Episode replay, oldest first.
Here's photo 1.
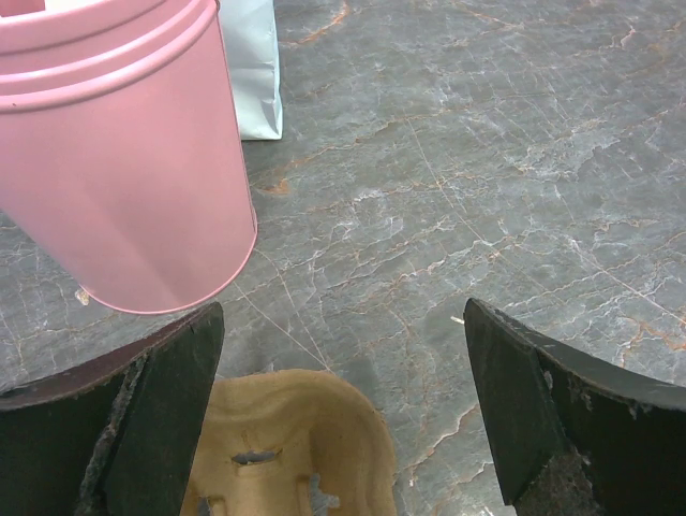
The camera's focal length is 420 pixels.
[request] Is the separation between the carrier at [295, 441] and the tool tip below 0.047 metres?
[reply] No.
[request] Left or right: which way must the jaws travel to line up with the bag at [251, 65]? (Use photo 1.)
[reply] left
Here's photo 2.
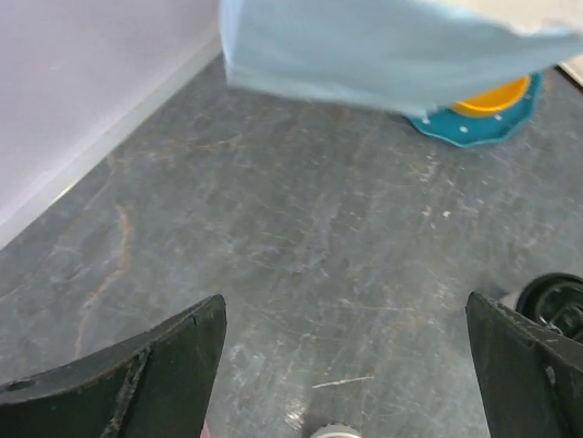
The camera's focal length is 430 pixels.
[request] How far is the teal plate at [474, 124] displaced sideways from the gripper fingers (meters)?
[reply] 0.159 to the right
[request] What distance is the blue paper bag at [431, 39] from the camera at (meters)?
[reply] 0.194
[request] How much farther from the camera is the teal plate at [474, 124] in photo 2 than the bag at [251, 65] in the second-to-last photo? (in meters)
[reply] 0.296
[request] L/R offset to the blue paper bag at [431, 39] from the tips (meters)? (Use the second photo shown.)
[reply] 0.039 to the right
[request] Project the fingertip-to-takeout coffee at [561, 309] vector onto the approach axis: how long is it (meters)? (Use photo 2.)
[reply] 0.119
